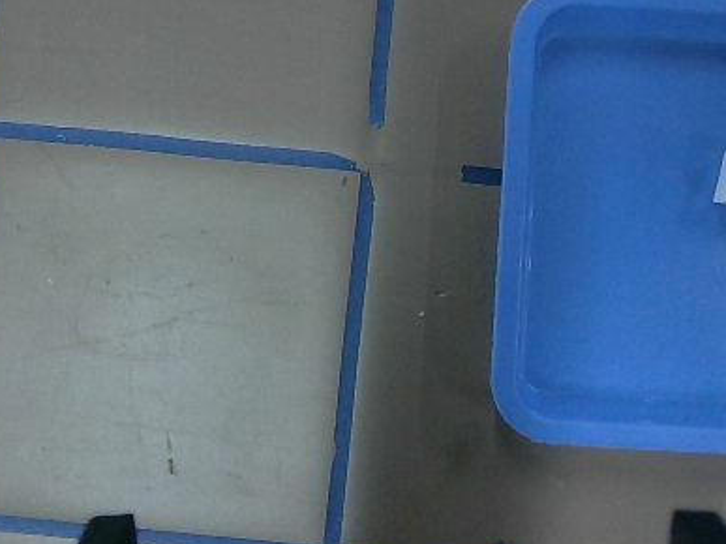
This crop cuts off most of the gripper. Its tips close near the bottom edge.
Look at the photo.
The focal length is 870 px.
The remaining forward travel before the fingers are even with the blue tray @ (670, 319) is 36.1 cm.
Compared with the jaws, the blue tray @ (670, 319) is off to the right.
